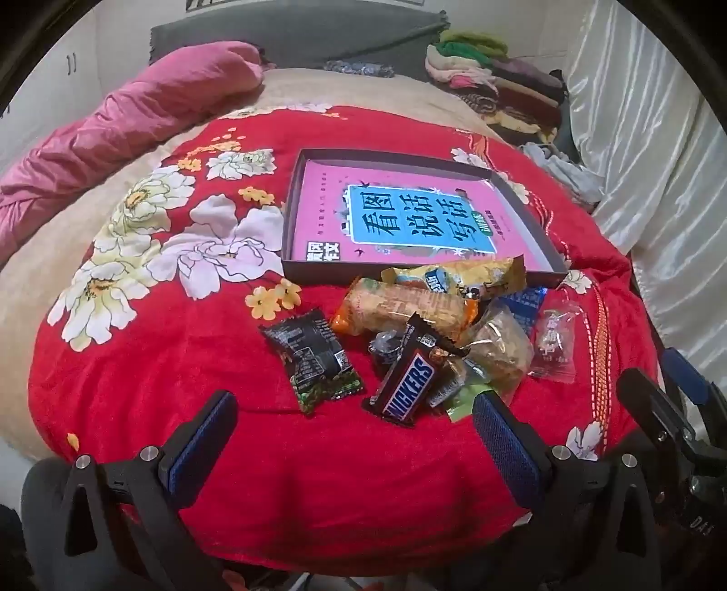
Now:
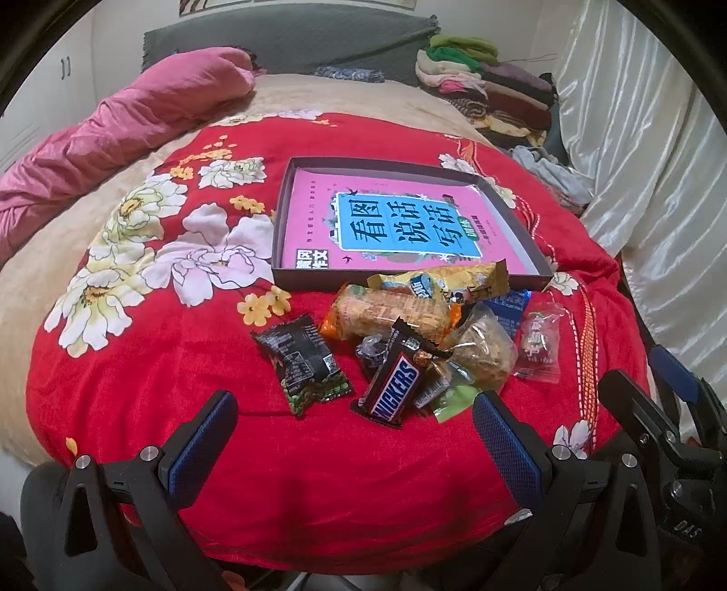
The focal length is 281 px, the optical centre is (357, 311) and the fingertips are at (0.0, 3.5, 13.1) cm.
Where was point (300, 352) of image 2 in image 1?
[311, 347]
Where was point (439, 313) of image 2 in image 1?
[455, 309]
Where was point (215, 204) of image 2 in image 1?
[223, 195]
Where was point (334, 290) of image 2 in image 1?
[346, 284]
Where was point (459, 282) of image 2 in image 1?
[476, 278]
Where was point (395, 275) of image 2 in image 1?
[409, 269]
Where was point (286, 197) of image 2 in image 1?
[296, 188]
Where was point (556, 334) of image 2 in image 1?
[571, 333]
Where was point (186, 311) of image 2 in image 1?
[192, 304]
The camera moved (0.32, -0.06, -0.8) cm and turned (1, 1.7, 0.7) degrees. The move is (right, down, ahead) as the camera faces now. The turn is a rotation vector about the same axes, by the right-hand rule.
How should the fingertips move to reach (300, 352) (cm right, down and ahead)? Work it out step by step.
Match in image 1: (311, 347)
Lens distortion: small
With the camera's turn undone = (311, 347) rotated by (-1, -1.7, -0.7) degrees = (303, 353)
Parallax in x = 303 - 300 = 3 px, too small to triangulate
Depth by eye: about 18.6 cm
Right of the camera: about -3.9 cm
Down from the camera: about 2.8 cm
From the fingertips = (right, down, depth) - fingertips = (-3.9, 2.8, 18.6) - (0.0, 3.5, 13.1) = (-3.9, -0.7, 5.5) cm
Between the fingers? no
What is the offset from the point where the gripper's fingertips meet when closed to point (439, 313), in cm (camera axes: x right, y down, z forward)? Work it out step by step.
Match in image 1: (455, 309)
Lens distortion: small
With the camera's turn undone = (455, 309) rotated by (-1, -1.7, -0.7) degrees = (446, 313)
Parallax in x = 446 - 439 = 7 px, too small to triangulate
Depth by eye: about 18.8 cm
Right of the camera = (x - centre x) * depth / focal length = (439 - 357) * 18.8 / 281 = 5.5 cm
Down from the camera = (y - centre y) * depth / focal length = (313 - 311) * 18.8 / 281 = 0.1 cm
From the fingertips = (right, down, depth) - fingertips = (5.5, 0.1, 18.8) - (0.0, 3.5, 13.1) = (5.5, -3.4, 5.7) cm
Between the fingers? no
